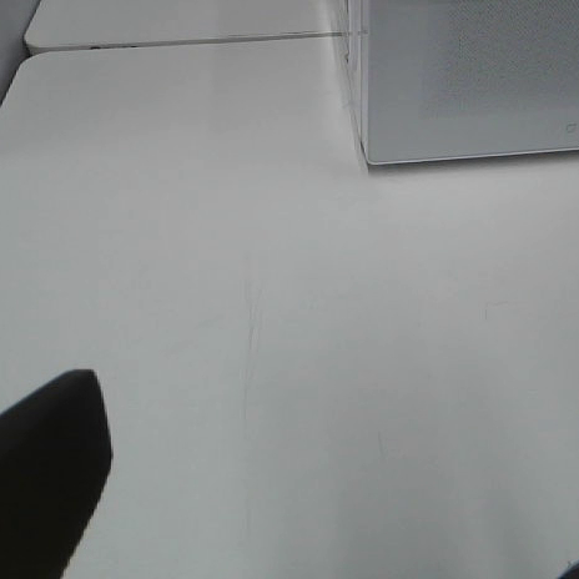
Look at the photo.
**Question:** Relative to the TCP, is the microwave at [467, 68] off to the right?
**Answer:** Yep

**Question:** how far do the fingers have to go forward to get to the microwave at [467, 68]
(Unit: mm)
**Answer:** Around 388mm

**Question:** From the end effector's own viewpoint, up or down to point at the microwave at [467, 68]?
**Answer:** Up

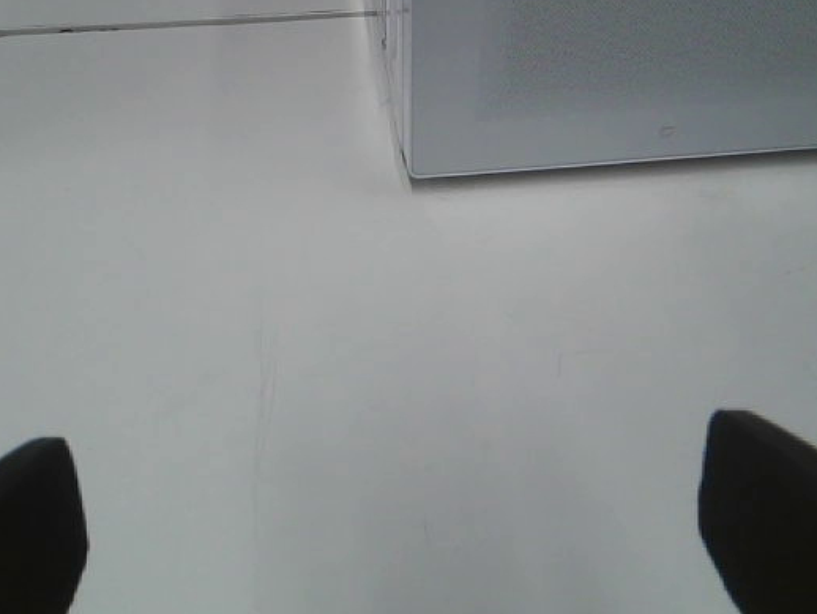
**Question:** Relative to the TCP, is the microwave at [537, 56] off to the right?
**Answer:** Yep

**Question:** how far do the fingers have to go forward to get to the microwave at [537, 56]
(Unit: mm)
**Answer:** Around 388mm

**Question:** From the end effector's own viewpoint, up or down to point at the microwave at [537, 56]?
**Answer:** Up

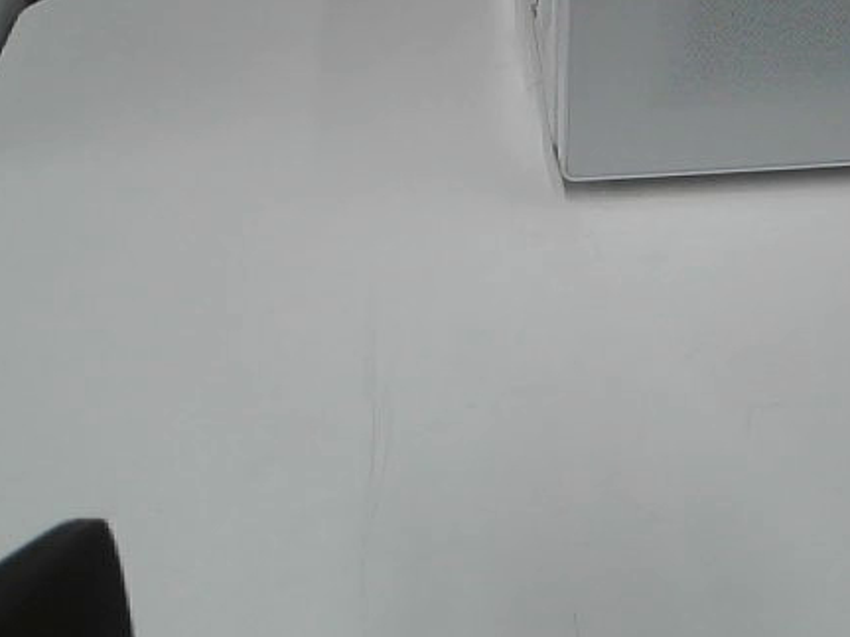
**Question:** Relative to the TCP, is the microwave at [716, 36] off to the right?
**Answer:** Yep

**Question:** how far do the fingers have to go forward to get to the microwave at [716, 36]
(Unit: mm)
**Answer:** Around 386mm

**Question:** From the end effector's own viewpoint, up or down to point at the microwave at [716, 36]?
**Answer:** Up

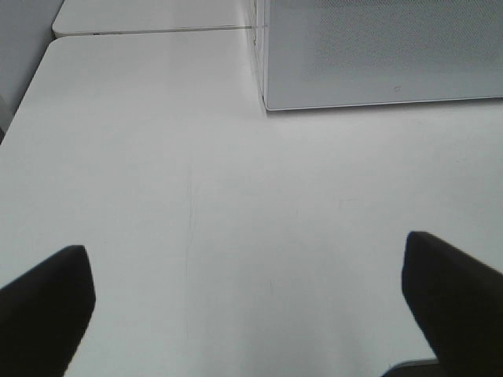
**Question:** Relative to the TCP, is the microwave at [327, 53] off to the right?
**Answer:** Yep

**Question:** how far do the fingers have to go forward to get to the microwave at [327, 53]
(Unit: mm)
**Answer:** Around 386mm

**Question:** From the end effector's own viewpoint, up or down to point at the microwave at [327, 53]?
**Answer:** Up

